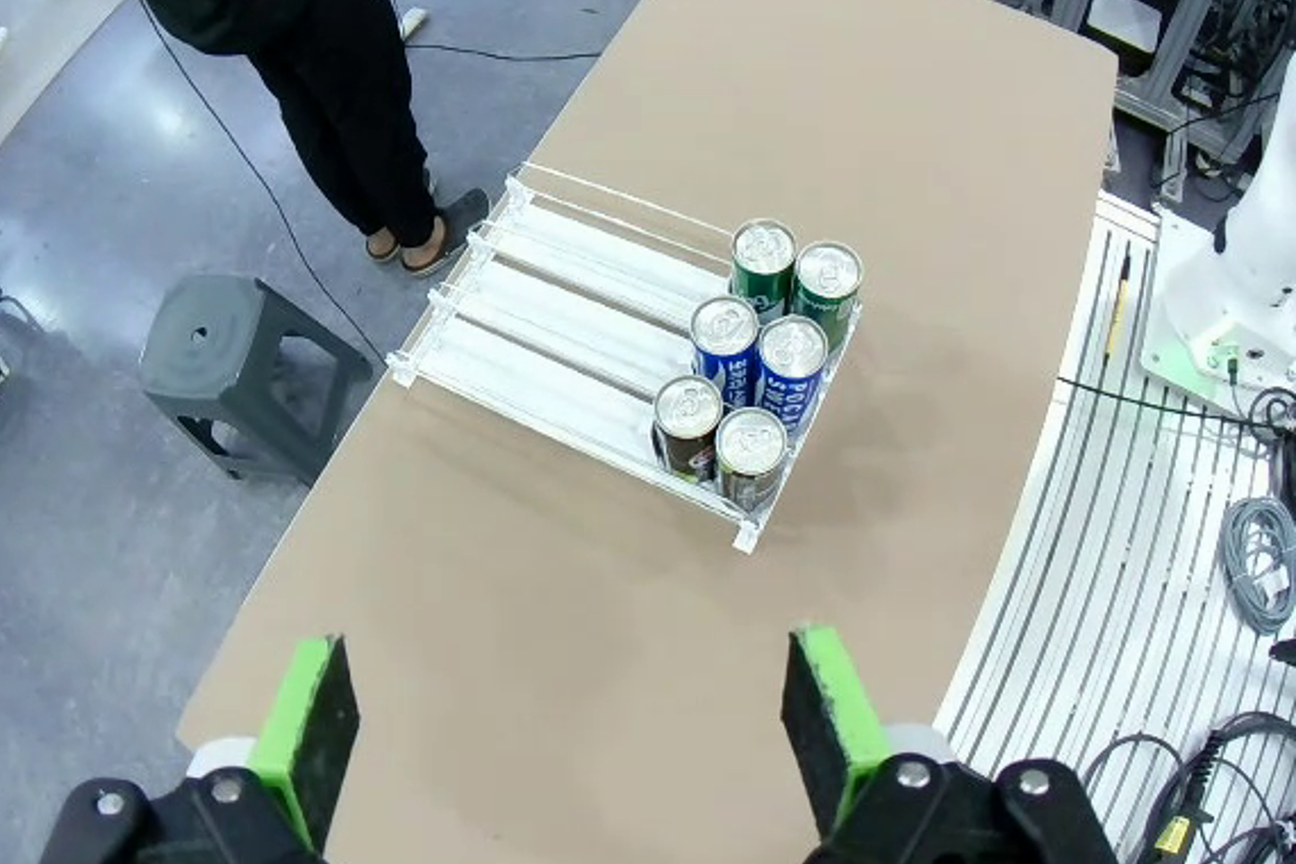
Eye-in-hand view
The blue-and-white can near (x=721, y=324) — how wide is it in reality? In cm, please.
4

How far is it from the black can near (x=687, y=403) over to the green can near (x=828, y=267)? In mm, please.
154

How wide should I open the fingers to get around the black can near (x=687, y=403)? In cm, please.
5

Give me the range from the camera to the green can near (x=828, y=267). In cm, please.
61

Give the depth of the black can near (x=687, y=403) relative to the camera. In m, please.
0.60

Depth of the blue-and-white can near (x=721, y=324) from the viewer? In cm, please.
60

